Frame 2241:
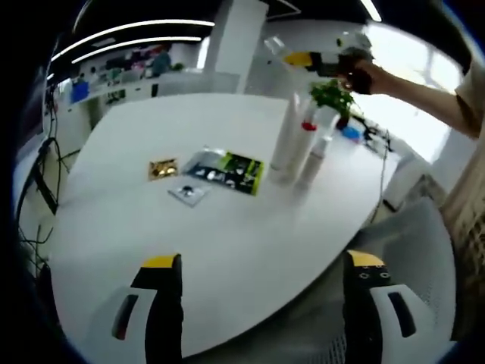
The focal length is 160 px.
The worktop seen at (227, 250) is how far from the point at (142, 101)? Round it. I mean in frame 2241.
Approximately 98 centimeters.

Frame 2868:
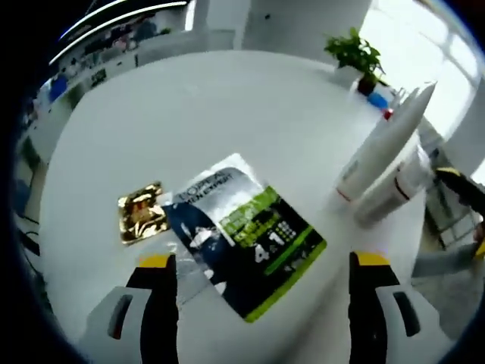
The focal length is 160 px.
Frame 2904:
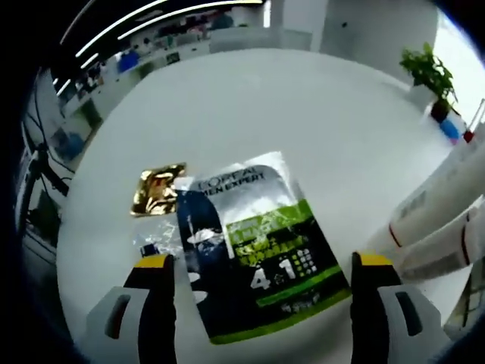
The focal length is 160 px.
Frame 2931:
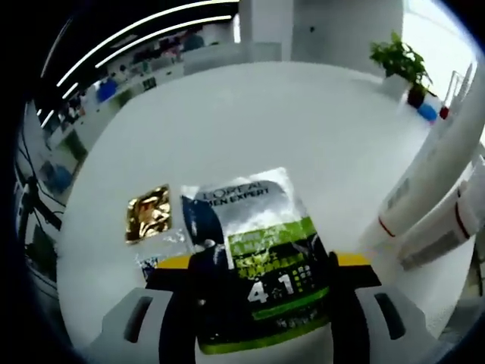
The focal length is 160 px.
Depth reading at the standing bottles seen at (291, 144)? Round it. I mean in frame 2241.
Approximately 29 centimeters.

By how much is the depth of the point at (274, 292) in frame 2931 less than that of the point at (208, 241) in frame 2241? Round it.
11 centimeters.

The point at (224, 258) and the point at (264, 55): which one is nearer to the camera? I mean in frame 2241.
The point at (224, 258).

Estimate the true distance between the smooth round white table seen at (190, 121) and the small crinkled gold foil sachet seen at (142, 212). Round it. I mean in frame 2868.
Approximately 17 centimeters.

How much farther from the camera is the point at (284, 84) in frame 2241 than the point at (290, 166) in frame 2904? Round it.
237 centimeters.

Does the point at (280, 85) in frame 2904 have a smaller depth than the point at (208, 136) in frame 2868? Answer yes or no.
No.

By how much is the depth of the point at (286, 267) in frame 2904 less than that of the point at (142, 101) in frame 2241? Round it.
55 centimeters.

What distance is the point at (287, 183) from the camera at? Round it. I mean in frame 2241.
Approximately 34 centimeters.

